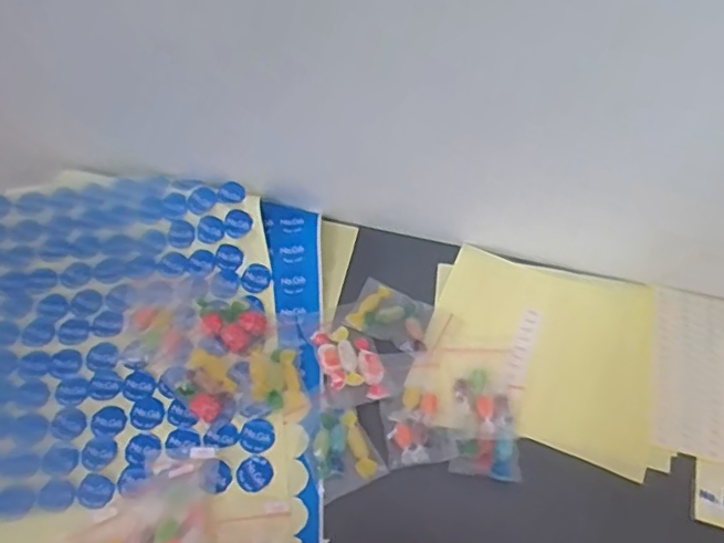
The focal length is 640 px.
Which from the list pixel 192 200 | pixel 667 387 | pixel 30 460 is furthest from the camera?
pixel 192 200

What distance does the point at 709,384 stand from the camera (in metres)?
0.541

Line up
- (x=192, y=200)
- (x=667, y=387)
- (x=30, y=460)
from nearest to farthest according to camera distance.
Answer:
(x=30, y=460) < (x=667, y=387) < (x=192, y=200)

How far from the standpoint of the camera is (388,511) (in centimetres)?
48.7

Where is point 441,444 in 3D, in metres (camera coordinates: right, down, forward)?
(0.064, 0.139, 0.510)

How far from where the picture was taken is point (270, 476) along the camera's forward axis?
0.495 meters

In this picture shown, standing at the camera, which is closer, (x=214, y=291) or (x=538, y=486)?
(x=538, y=486)

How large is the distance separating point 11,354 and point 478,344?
394mm

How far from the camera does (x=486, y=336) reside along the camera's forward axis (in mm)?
572

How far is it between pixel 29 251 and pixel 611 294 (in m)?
0.538

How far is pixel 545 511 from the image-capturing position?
19.33 inches

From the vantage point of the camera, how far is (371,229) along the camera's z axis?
2.061 ft

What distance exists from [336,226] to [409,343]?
13.7 cm

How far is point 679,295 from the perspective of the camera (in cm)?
59.1

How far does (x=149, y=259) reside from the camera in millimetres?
575

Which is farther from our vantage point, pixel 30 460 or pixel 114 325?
pixel 114 325

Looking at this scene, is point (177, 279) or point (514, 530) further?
point (177, 279)

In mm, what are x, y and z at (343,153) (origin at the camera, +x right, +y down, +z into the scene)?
(-28, -177, 963)

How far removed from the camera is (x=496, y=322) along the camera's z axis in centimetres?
58.1

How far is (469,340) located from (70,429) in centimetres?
33.9

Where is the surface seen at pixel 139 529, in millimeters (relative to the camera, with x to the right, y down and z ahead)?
(-162, 187, 456)

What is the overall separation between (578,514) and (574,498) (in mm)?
12

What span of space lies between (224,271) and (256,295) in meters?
0.037
